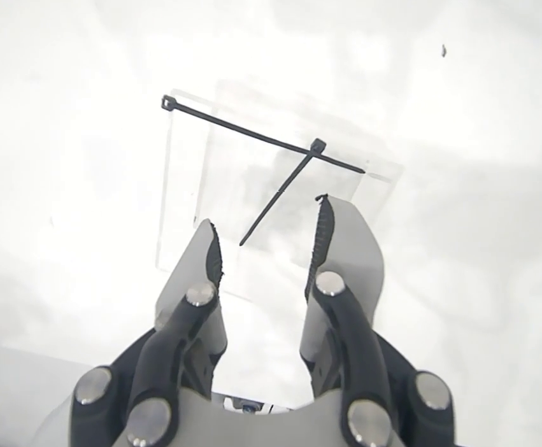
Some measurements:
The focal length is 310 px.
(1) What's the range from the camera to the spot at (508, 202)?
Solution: approximately 5.7 inches
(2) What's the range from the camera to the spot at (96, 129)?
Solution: approximately 6.6 inches
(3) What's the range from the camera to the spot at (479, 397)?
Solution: approximately 8.5 inches
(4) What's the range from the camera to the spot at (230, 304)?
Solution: approximately 8.6 inches
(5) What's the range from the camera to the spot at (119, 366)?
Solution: approximately 2.7 inches
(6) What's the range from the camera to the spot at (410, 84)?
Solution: approximately 5.0 inches
